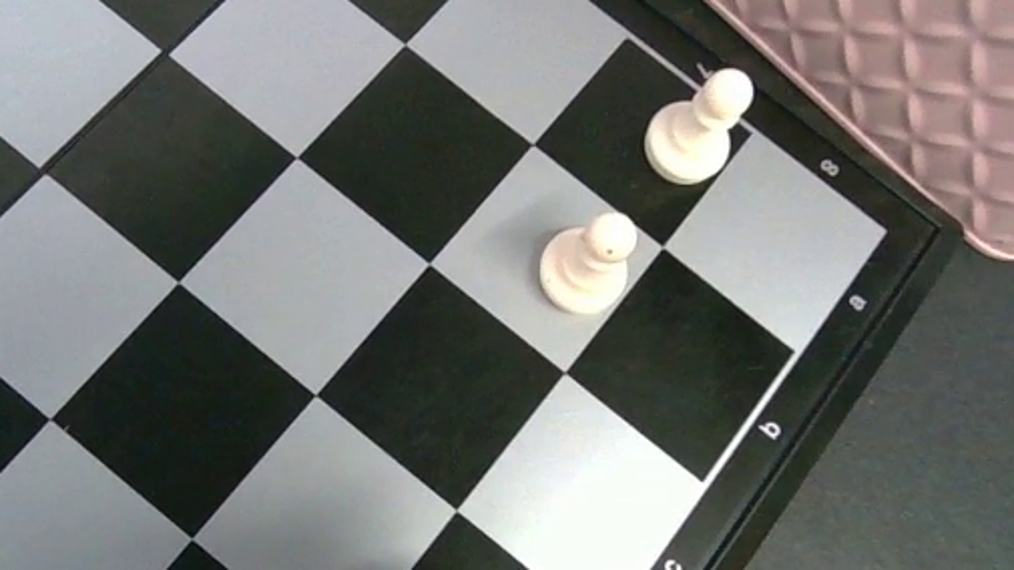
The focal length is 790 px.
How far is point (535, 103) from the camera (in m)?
0.15
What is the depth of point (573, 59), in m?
0.15
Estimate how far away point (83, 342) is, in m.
0.14
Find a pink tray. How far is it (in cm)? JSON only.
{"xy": [892, 7], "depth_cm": 14.4}
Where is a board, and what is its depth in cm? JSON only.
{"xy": [191, 366], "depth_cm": 13.6}
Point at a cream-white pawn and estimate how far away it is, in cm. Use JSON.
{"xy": [687, 137], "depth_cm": 14.4}
